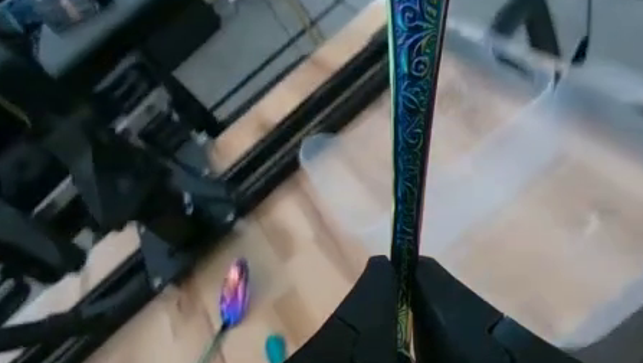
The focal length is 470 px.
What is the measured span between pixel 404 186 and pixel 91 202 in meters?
0.267

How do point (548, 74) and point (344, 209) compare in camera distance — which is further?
point (344, 209)

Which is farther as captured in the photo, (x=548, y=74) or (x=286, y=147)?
(x=286, y=147)

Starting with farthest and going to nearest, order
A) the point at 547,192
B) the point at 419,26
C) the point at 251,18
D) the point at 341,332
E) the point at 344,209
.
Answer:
the point at 251,18 → the point at 344,209 → the point at 547,192 → the point at 419,26 → the point at 341,332

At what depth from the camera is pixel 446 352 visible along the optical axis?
7.4 centimetres

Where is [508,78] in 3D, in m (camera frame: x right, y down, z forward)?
(0.172, -0.095, 0.418)

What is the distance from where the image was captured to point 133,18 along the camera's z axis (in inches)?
30.92

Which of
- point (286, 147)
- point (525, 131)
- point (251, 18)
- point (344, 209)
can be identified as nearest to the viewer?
point (525, 131)

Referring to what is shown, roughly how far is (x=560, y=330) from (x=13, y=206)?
35.0cm

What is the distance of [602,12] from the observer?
155.6 cm

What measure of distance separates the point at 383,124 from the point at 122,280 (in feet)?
1.177

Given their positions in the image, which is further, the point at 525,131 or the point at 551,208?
the point at 525,131

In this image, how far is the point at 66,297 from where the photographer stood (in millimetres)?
642

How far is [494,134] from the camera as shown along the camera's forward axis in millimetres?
420

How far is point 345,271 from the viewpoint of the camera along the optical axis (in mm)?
423

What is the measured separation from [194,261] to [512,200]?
0.349 m

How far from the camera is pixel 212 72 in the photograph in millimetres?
2920

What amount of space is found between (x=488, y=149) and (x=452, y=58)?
14.9cm

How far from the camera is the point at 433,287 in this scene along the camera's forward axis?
8.7 centimetres

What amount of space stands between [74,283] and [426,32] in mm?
689

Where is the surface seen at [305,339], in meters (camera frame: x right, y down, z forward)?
(-0.013, 0.137, 0.405)

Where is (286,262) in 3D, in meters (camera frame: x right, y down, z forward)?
(-0.033, 0.081, 0.469)

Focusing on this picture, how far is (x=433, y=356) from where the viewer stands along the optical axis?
0.082m
